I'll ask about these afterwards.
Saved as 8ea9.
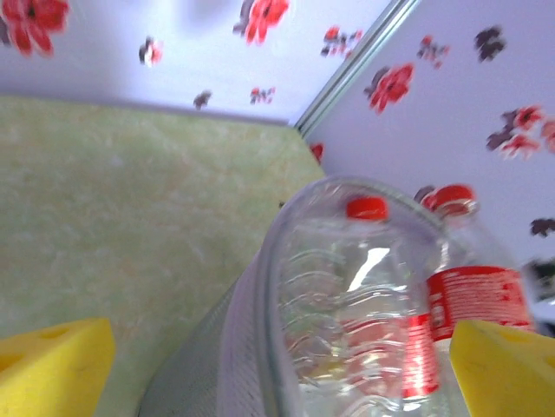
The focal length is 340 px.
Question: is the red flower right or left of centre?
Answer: right

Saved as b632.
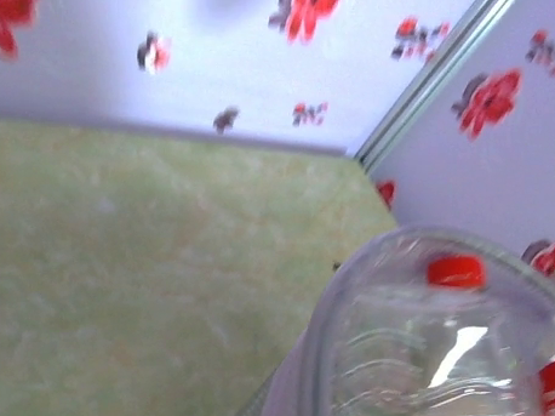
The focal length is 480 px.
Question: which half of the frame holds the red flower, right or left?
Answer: right

